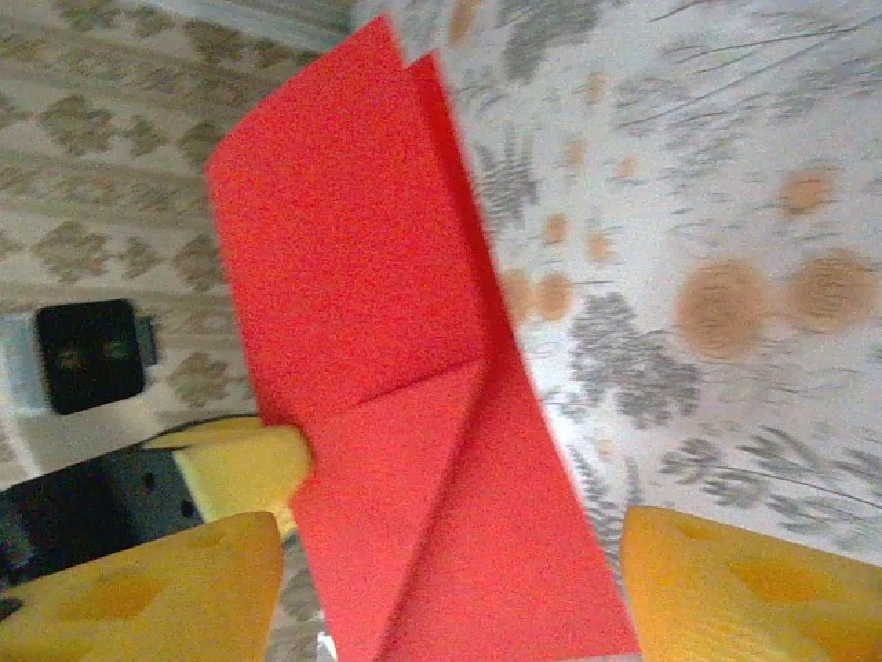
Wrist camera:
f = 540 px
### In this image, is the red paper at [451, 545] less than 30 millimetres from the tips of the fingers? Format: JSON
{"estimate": false}

